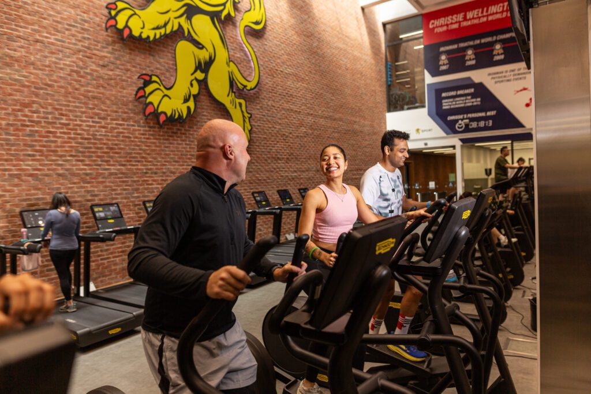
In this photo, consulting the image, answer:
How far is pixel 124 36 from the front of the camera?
5.93m

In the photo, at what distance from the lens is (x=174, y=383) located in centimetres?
155

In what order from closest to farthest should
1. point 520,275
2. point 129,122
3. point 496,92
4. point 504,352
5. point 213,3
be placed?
point 504,352 → point 520,275 → point 129,122 → point 213,3 → point 496,92

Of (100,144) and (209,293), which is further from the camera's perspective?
(100,144)

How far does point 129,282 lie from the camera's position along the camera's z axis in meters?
5.66

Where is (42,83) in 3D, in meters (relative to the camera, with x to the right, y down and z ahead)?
(-3.13, -1.41, 5.03)

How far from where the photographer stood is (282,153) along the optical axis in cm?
905

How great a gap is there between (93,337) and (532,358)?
12.0 feet

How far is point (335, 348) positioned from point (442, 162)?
12103mm

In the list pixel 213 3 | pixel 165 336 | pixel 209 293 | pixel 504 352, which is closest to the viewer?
pixel 209 293

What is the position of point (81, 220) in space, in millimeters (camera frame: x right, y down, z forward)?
(-2834, 314, 5387)

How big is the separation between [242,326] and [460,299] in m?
2.48

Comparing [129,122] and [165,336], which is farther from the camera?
[129,122]

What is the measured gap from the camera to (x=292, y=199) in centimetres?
857

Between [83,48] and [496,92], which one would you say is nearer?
[83,48]

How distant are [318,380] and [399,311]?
4.19ft

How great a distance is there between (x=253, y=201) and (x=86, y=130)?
3.49 metres

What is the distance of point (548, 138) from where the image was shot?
1.95 metres

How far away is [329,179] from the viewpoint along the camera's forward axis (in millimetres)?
2836

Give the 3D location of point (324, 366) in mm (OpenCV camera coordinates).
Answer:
(96, 568, 1361)

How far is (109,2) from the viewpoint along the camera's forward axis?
18.9 ft

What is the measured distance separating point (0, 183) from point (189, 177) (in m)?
4.25

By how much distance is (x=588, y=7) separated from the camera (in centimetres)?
189
